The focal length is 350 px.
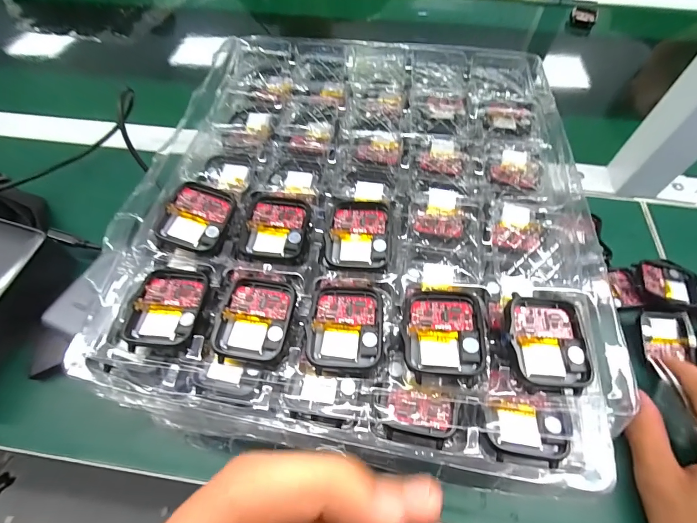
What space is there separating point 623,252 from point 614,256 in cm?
1.2

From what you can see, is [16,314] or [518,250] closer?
[518,250]

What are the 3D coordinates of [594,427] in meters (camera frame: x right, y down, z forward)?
(0.109, 0.074, 0.156)

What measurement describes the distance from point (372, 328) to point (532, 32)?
0.725m

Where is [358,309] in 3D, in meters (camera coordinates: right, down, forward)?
(0.005, 0.025, 0.184)

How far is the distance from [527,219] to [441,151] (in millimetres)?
79

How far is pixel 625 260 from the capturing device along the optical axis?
0.307 m

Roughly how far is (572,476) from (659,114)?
0.330 m

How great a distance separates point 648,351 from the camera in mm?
268

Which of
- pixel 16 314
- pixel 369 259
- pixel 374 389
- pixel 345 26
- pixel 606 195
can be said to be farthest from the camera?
pixel 345 26

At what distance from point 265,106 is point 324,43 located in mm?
93

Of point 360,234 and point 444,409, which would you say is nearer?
point 444,409

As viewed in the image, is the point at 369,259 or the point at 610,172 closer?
the point at 369,259

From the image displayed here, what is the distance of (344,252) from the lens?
203 millimetres

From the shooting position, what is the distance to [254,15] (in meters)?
1.114

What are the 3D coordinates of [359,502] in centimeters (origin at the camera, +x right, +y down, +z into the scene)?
(0.3, 6.7, 9.7)

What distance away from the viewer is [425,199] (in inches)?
9.14

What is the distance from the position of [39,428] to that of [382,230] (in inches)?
13.70

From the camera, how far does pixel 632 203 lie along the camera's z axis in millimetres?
354

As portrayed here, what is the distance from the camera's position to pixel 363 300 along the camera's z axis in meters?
0.186

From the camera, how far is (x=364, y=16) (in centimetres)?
101.5

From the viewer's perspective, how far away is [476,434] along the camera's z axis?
0.160 m

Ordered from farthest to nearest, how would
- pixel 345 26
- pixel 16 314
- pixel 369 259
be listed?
pixel 345 26 > pixel 16 314 > pixel 369 259
